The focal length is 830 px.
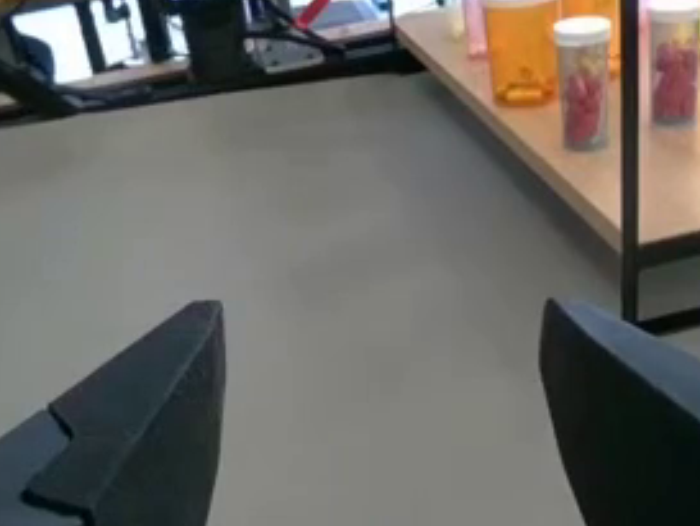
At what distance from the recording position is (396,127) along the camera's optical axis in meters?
0.593

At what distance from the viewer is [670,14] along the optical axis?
39.5 centimetres

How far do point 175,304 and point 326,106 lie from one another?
273 mm

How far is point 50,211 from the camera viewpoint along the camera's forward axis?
549mm

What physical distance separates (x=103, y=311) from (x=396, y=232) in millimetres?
162

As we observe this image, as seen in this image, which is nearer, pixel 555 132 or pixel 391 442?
pixel 391 442

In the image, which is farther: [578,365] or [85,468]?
[578,365]

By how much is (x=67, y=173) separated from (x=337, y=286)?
282mm

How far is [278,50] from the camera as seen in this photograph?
745 mm

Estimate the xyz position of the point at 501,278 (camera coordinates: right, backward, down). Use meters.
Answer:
(0.072, -0.407, 0.007)

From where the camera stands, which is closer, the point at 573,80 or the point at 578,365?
the point at 578,365

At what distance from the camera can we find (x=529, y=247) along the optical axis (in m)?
0.430

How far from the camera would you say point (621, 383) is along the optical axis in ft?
0.294

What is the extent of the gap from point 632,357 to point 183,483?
0.157 feet

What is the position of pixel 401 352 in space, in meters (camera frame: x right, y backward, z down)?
(0.022, -0.367, 0.038)

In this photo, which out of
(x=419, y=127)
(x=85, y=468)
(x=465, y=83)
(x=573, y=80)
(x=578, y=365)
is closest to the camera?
(x=85, y=468)

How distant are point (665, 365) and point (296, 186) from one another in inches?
17.72

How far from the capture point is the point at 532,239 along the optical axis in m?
0.434

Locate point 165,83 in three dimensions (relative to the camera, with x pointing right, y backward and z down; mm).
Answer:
(-168, -740, -163)

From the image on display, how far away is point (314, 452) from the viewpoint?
32.1 centimetres

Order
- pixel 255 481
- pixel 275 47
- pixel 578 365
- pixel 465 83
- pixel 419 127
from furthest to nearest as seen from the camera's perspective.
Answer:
1. pixel 275 47
2. pixel 419 127
3. pixel 465 83
4. pixel 255 481
5. pixel 578 365

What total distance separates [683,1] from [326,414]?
260 millimetres

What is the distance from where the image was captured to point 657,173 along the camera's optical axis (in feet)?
1.256
